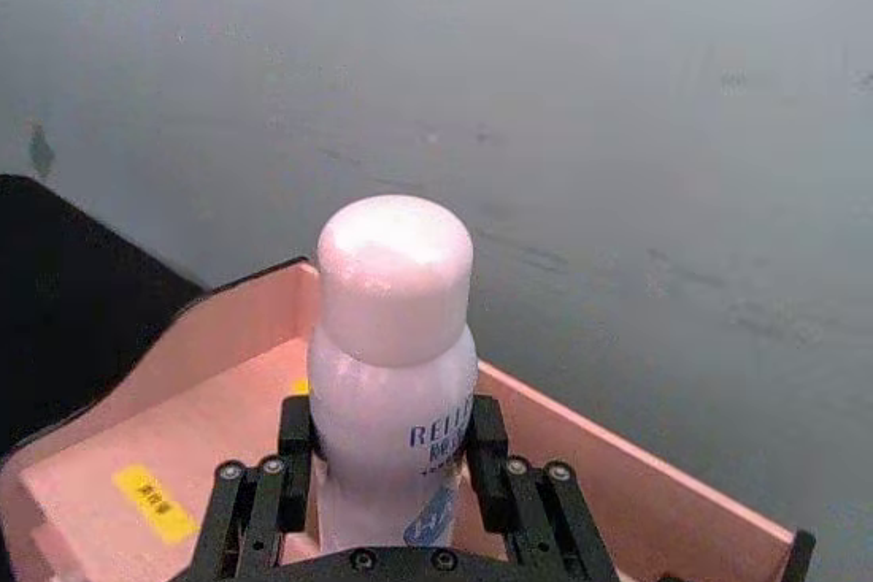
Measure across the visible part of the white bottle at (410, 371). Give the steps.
True size ≈ 3.8 cm
Opposite edges: (310, 376), (476, 369)
Apparent size = √((476 − 310)² + (376 − 369)²) = 166 px
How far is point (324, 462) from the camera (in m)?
0.150
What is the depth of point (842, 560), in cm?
30.4
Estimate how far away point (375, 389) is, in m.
0.133
